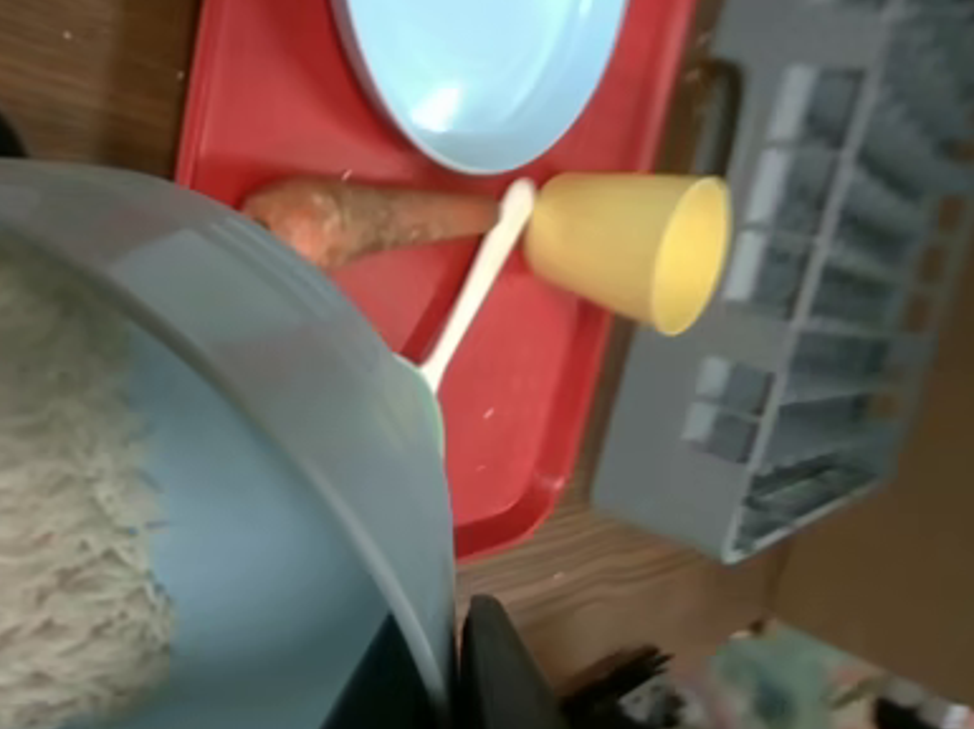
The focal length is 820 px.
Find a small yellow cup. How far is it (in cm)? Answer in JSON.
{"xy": [631, 229], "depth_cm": 37.9}
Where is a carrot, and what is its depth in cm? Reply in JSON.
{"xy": [337, 218], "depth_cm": 28.4}
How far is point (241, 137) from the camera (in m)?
0.287
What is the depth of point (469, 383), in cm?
43.0
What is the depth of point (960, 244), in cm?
90.7
